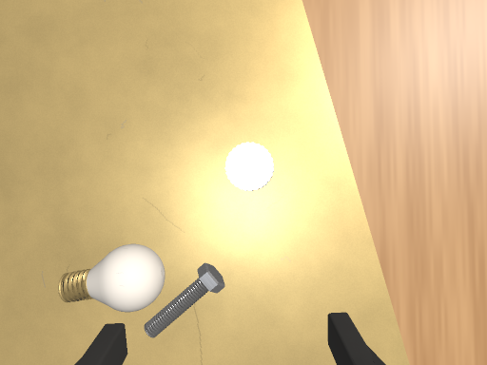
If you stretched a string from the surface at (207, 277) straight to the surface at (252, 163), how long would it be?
About 7cm.
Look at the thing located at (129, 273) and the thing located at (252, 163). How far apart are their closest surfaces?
About 6cm.
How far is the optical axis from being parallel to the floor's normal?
About 5°.
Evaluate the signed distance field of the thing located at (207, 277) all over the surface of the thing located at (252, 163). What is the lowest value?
About 5cm.
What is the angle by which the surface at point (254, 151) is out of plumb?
About 90°.
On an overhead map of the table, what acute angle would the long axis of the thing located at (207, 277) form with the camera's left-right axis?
About 41°.
